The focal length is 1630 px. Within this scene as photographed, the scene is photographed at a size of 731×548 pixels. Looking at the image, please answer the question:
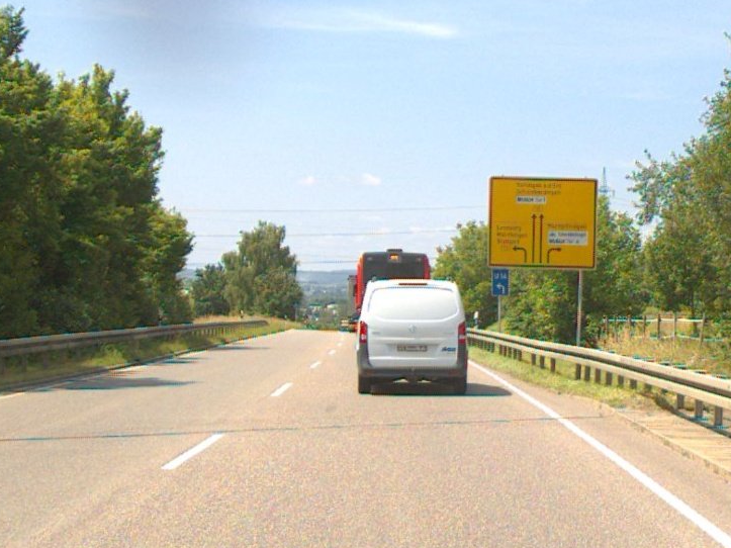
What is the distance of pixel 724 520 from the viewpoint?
37.7 ft

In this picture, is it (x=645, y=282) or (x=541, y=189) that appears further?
(x=645, y=282)

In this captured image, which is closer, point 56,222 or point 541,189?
point 56,222

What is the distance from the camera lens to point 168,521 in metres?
11.4

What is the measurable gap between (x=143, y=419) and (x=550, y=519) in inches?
444

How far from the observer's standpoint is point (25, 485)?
13876 mm

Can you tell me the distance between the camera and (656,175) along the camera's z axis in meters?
37.7

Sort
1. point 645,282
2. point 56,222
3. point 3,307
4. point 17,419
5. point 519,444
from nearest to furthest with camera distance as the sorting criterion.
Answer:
1. point 519,444
2. point 17,419
3. point 3,307
4. point 56,222
5. point 645,282

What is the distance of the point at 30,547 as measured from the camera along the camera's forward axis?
33.7ft

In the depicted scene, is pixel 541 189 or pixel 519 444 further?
pixel 541 189

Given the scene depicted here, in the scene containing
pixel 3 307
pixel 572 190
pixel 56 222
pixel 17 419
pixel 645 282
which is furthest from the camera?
pixel 645 282

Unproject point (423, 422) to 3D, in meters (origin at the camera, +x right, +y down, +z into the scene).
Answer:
(0.75, 1.82, 21.04)

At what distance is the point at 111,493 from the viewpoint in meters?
13.1

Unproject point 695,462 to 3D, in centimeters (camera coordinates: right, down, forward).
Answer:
(320, 175, 1571)

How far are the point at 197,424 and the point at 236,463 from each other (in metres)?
5.36

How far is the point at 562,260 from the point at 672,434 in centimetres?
3830

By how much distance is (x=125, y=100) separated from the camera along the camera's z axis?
2217 inches

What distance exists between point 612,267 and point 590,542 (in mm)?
53957

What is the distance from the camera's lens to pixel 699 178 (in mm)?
33799

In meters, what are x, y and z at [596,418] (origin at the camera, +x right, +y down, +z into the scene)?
(3.10, 1.84, 21.73)

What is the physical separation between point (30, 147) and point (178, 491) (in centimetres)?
2943

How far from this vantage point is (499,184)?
5650cm

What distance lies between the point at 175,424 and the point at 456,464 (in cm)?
633
